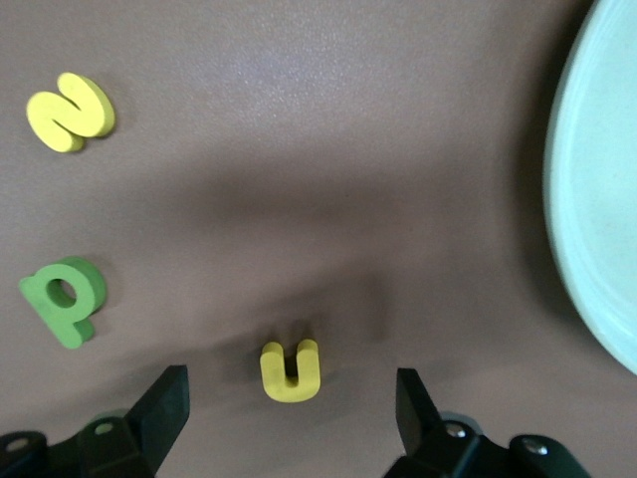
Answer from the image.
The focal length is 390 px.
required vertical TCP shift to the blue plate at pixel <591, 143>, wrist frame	up by 9.6 cm
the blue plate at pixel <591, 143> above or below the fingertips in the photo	above
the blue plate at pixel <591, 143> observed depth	13.4 cm
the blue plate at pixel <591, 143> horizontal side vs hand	right
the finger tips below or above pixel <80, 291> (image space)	below
